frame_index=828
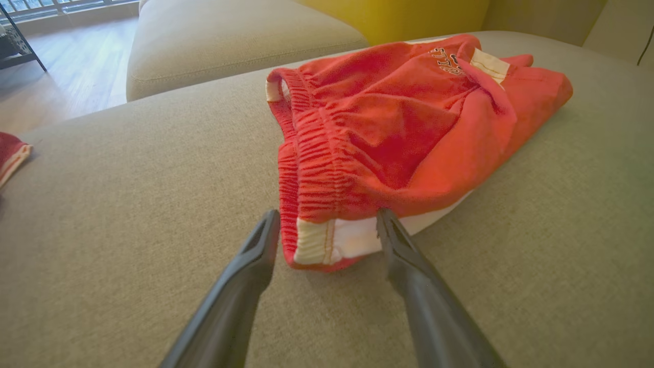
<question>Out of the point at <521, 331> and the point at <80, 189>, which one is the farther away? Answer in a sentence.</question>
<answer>Comparing how far the point at <521, 331> and the point at <80, 189> are from the camera, the farther is the point at <80, 189>.</answer>
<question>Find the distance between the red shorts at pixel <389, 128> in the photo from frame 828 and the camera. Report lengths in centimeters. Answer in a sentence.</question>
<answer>In camera coordinates, the red shorts at pixel <389, 128> in the photo from frame 828 has a depth of 13.0 cm.</answer>
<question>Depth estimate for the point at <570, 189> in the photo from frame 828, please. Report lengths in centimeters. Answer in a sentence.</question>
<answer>The range from the camera to the point at <570, 189> in the photo from frame 828 is 17.6 cm.</answer>
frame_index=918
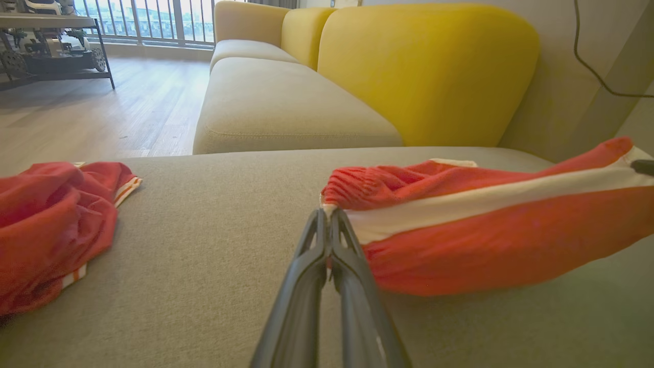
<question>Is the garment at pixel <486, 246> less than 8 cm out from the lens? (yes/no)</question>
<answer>No</answer>
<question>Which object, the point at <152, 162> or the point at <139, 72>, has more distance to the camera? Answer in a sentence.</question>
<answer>Seen from the camera, of the point at <152, 162> and the point at <139, 72> the further one is the point at <139, 72>.</answer>
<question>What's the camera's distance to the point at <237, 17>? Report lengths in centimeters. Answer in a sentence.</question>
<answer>Along the camera's viewing axis, the point at <237, 17> is 232.0 cm out.</answer>
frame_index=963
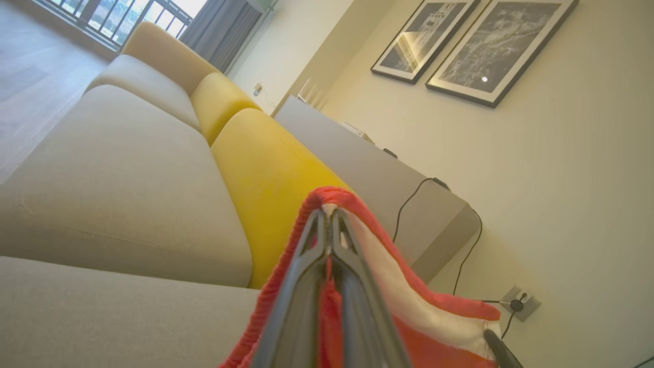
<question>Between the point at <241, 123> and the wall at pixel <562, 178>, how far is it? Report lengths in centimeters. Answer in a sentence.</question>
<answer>Going straight from the wall at pixel <562, 178> to the point at <241, 123> covers 146.8 cm.</answer>
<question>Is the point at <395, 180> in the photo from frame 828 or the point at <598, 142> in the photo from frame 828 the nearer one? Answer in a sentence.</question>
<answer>In the comparison between the point at <395, 180> in the photo from frame 828 and the point at <598, 142> in the photo from frame 828, the closer to the camera is the point at <395, 180> in the photo from frame 828.</answer>
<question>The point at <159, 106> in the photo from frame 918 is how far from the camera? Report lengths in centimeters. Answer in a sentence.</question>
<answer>The distance from the camera to the point at <159, 106> in the photo from frame 918 is 161.5 cm.</answer>
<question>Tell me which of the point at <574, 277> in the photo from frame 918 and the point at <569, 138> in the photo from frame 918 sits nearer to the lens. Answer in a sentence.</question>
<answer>Between the point at <574, 277> in the photo from frame 918 and the point at <569, 138> in the photo from frame 918, the one more in the foreground is the point at <574, 277> in the photo from frame 918.</answer>
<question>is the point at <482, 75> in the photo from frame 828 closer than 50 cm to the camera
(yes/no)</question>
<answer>Yes</answer>
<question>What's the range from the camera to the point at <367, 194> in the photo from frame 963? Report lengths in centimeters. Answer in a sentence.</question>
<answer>The image puts the point at <367, 194> in the photo from frame 963 at a depth of 105.8 cm.</answer>
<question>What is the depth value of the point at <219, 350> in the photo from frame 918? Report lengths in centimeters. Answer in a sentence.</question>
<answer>The distance from the camera to the point at <219, 350> in the photo from frame 918 comes out to 16.1 cm.</answer>
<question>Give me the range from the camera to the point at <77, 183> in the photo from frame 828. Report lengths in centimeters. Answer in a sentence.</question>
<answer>The camera is separated from the point at <77, 183> in the photo from frame 828 by 18.2 cm.</answer>
